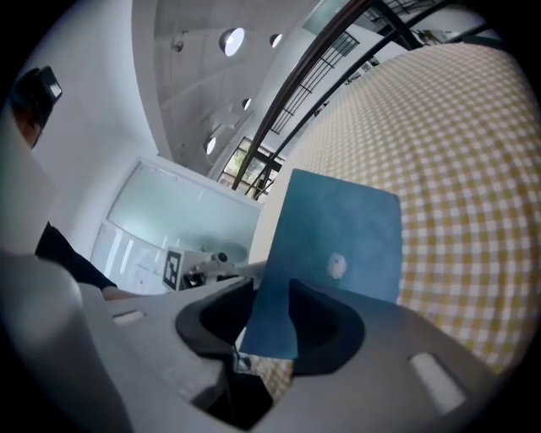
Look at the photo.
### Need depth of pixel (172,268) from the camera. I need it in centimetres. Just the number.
15.8

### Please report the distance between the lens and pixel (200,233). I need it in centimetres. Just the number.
156.6

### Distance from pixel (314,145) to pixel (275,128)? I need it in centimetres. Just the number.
833.8

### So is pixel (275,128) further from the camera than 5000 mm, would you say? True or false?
true

